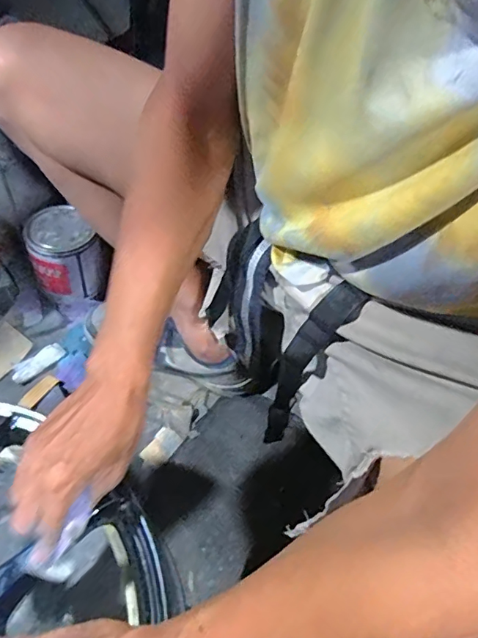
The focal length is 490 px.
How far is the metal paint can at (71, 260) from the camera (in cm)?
73.9
